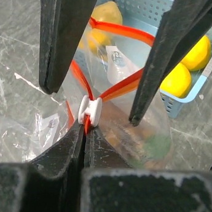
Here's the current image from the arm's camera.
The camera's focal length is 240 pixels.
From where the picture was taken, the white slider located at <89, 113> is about 123mm away.
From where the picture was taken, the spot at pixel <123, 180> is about 35mm away.
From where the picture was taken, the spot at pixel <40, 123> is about 464mm away.
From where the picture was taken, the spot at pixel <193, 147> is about 425mm away.
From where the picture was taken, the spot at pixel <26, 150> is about 440mm away.
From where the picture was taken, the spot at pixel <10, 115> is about 476mm away.
